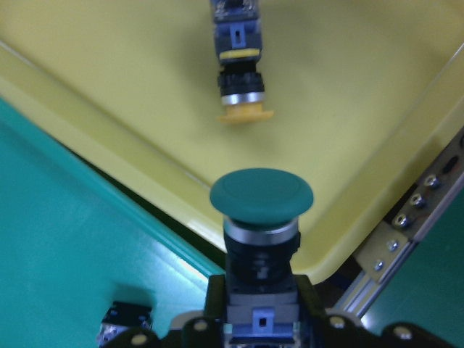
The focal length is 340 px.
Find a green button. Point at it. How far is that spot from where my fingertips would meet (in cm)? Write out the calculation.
Where the fingertips would meet: at (258, 295), depth: about 16.0 cm
Green button: at (257, 196), depth: about 12.9 cm
Forward = object depth - fingertip depth = 12.9 - 16.0 = -3.1 cm
Right of the fingertips: about -0.3 cm
Down from the fingertips: about -4.9 cm
Distance = sqrt(forward^2 + right^2 + down^2) = sqrt((-3.1)^2 + (-0.3)^2 + (-4.9)^2) = 5.8 cm
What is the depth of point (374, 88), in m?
0.241
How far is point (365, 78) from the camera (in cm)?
23.9
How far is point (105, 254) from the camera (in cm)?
26.7
